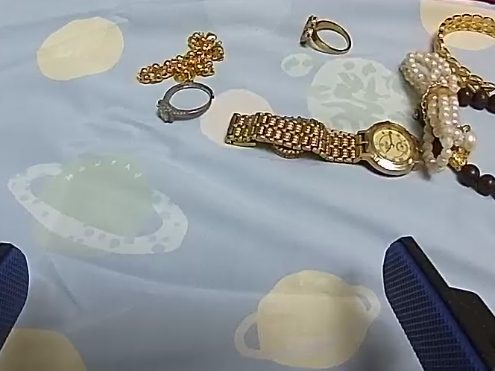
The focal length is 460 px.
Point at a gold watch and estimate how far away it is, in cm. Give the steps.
Pixel: (385, 147)
Opposite edges: (231, 119), (418, 154)
Size in pixels = √((418 − 231)² + (154 − 119)²) = 190 px
Physical size ≈ 7.5 cm
Depth = focal length × physical size ÷ size in pixels = 460 × 7.5 ÷ 190 = 18.2 cm
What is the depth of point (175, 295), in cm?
14.1
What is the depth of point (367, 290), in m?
0.14
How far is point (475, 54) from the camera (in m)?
0.20
